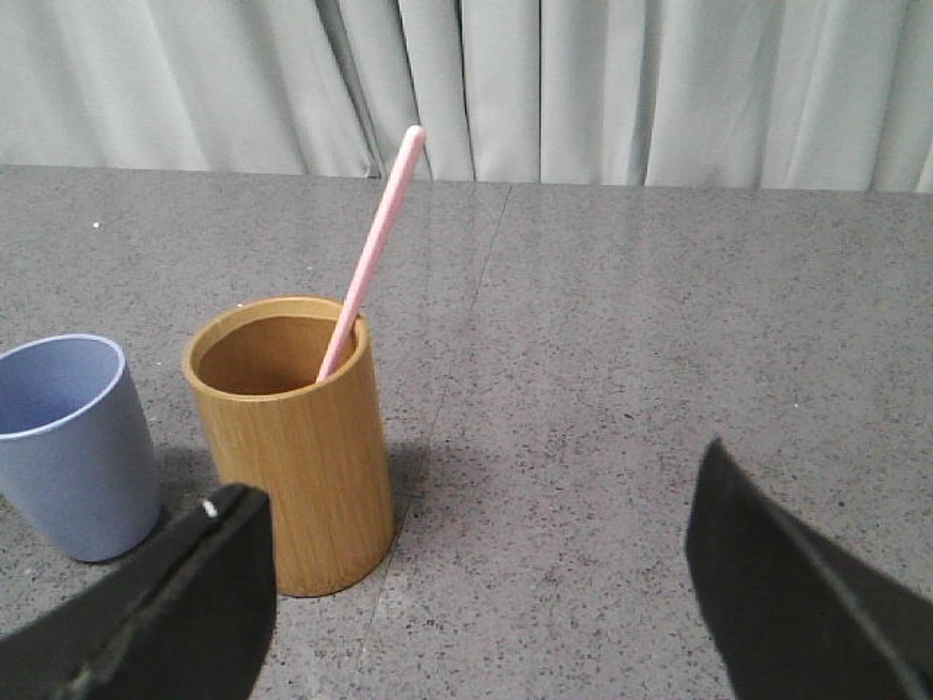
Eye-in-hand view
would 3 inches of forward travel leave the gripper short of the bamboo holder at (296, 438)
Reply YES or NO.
YES.

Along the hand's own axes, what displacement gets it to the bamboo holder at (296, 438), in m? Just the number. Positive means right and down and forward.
-0.07, 0.08, 0.17

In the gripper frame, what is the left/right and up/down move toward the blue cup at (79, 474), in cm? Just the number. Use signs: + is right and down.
-19, 11

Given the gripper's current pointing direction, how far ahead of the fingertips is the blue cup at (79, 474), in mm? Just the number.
199

